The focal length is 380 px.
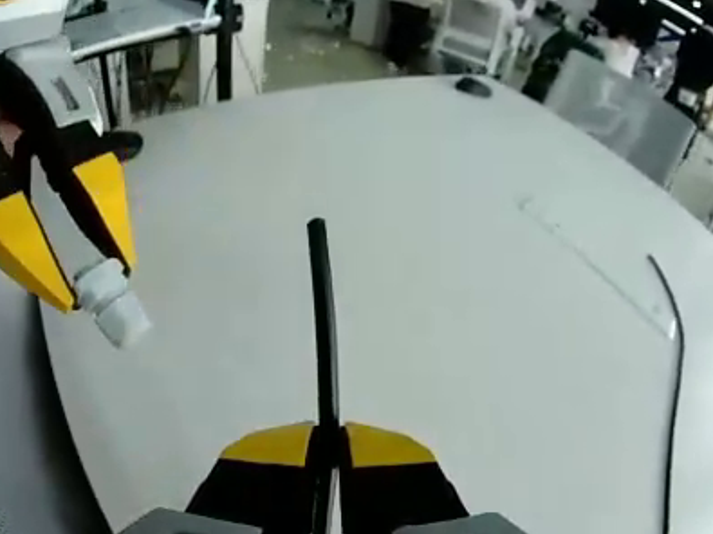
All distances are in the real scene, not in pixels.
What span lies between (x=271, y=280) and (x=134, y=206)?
0.614 feet

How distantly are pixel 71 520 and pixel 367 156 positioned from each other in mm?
533

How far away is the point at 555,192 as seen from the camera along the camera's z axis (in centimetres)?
57.6

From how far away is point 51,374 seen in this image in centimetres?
22.8

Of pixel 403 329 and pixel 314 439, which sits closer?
pixel 314 439

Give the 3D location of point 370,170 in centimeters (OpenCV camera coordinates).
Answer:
(2.1, -12.8, 49.9)

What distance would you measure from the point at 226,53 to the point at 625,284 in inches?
31.76

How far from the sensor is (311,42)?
11.575 ft

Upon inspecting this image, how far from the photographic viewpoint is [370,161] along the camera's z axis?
0.517 meters

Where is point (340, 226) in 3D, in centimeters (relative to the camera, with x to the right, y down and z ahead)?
(-1.7, -4.3, 40.7)

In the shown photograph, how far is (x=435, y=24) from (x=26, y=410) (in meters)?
3.651

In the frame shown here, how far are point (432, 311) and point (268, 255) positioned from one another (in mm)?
163

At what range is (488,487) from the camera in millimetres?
238

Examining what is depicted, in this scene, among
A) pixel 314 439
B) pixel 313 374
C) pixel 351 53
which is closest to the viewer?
pixel 314 439

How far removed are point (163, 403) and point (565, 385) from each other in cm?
34.4

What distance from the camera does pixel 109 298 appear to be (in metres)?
0.112

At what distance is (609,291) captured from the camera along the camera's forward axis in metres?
0.423

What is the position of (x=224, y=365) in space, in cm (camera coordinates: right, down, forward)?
(-9.8, 7.6, 27.0)

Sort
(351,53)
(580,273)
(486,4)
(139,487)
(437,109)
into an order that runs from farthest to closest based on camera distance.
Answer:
(351,53), (486,4), (437,109), (580,273), (139,487)

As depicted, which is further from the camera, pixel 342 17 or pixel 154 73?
pixel 342 17

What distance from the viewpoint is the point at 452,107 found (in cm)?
75.3

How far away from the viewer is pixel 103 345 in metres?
0.251
